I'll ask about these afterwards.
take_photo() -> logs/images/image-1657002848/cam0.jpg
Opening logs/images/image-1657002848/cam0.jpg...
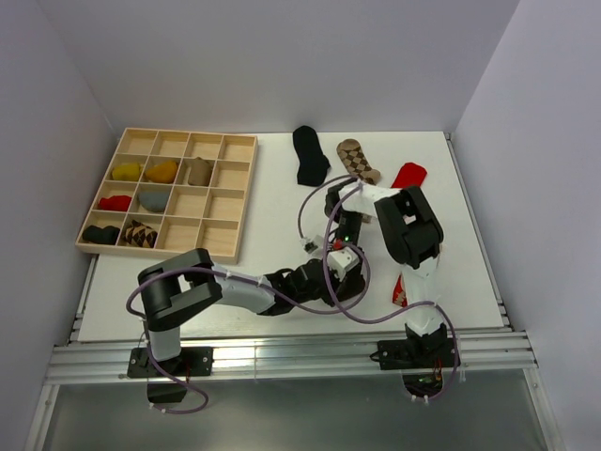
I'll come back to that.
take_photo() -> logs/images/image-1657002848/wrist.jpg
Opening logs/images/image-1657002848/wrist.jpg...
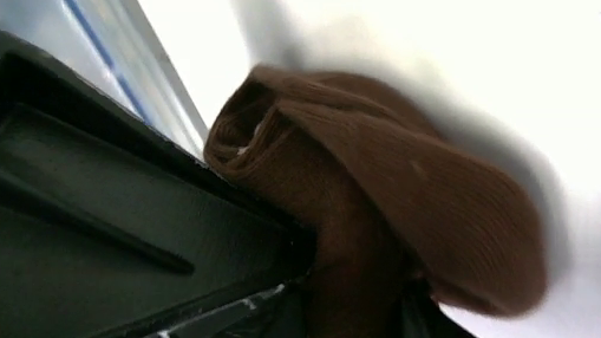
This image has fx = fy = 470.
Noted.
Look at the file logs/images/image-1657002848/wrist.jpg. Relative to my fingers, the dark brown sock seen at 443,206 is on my right.
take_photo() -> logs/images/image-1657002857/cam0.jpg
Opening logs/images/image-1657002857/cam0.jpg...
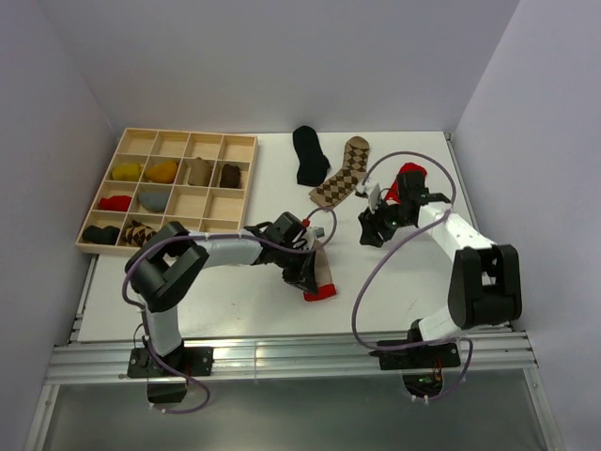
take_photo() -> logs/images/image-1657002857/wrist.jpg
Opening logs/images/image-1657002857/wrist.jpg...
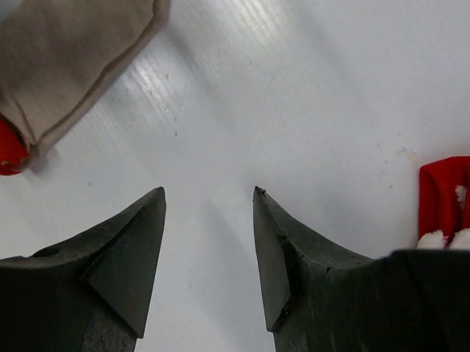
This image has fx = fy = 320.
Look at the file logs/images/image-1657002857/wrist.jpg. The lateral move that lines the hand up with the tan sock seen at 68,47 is 100 mm to the left.
